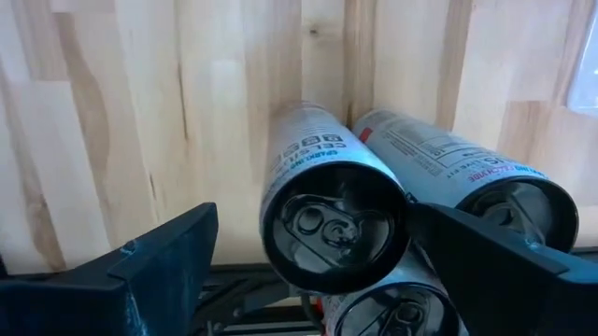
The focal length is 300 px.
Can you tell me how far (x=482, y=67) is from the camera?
0.806 feet

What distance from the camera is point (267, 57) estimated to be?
232 millimetres

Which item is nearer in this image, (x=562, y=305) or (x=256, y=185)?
(x=562, y=305)

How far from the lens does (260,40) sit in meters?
0.23

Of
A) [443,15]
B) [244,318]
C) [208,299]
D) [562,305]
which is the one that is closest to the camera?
[562,305]

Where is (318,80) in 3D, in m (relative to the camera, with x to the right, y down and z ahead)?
(0.017, -0.069, 0.241)

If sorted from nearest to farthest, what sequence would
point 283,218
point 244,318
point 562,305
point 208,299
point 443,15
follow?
point 562,305 → point 283,218 → point 443,15 → point 208,299 → point 244,318

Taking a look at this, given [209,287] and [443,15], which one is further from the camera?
[209,287]

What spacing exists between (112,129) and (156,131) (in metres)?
0.04

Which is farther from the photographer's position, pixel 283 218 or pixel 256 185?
pixel 256 185

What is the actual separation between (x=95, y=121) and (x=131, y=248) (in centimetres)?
21.5

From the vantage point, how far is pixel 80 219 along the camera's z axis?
0.877 feet

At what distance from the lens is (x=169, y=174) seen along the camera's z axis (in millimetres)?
258

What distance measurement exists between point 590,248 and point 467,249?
13.56 inches

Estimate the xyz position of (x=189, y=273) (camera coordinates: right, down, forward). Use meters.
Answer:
(-0.030, 0.029, 0.084)

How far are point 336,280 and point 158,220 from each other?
0.21 m

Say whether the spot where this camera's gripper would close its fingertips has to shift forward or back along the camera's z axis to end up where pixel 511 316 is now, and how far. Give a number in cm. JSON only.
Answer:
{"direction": "back", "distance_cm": 3.7}

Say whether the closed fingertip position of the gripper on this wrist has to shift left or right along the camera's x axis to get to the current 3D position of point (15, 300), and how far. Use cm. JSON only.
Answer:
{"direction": "left", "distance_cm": 4.5}

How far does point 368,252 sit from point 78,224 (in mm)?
271

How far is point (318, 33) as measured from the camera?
0.751 feet

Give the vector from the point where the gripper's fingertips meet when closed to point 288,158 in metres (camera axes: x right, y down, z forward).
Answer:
(-0.014, -0.022, 0.006)

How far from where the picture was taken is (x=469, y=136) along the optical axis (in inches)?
10.43

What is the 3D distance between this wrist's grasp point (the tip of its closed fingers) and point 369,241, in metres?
0.02

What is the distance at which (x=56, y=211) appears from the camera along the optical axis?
263mm

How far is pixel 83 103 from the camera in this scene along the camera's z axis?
23.5cm

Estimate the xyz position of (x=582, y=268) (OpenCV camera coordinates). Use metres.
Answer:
(0.060, 0.021, 0.064)

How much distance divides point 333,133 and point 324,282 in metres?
0.06
